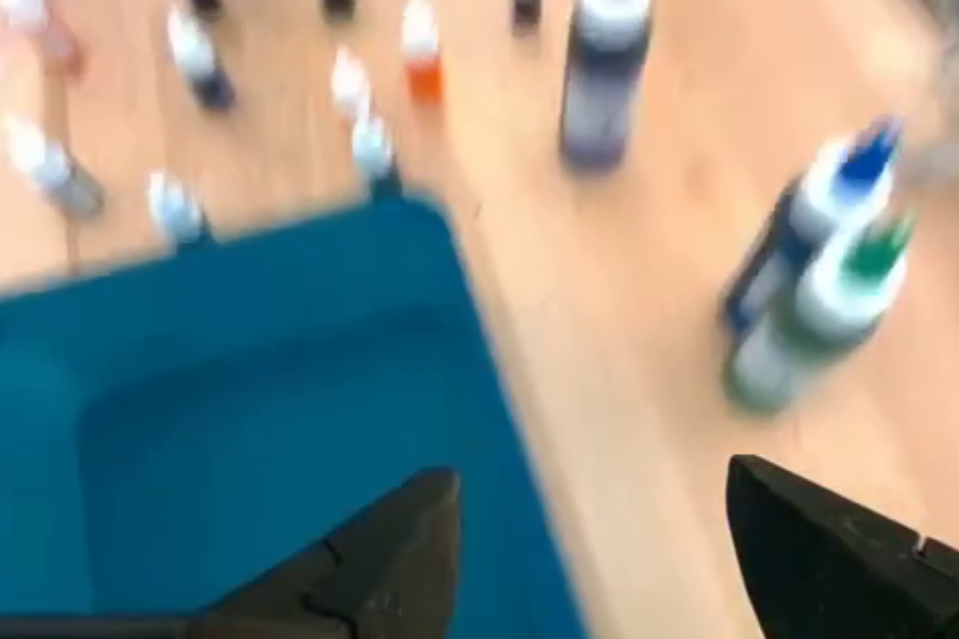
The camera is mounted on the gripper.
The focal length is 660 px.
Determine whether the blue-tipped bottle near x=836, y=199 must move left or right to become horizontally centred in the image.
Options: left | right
left
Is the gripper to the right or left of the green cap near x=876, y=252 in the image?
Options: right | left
left
